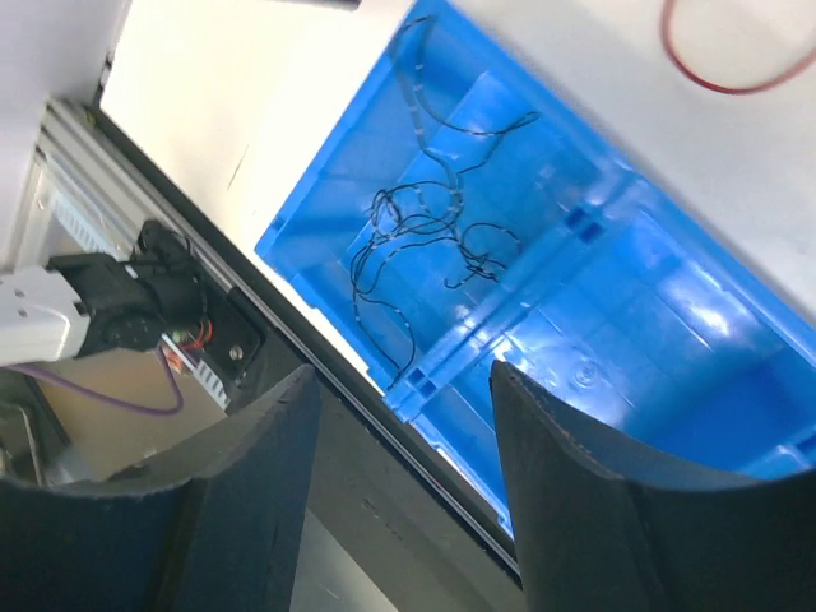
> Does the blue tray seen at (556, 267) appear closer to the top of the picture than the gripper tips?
yes
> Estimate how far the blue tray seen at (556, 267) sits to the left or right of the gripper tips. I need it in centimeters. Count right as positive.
8.0
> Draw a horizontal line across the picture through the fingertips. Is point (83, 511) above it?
no
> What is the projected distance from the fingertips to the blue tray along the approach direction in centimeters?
10.7
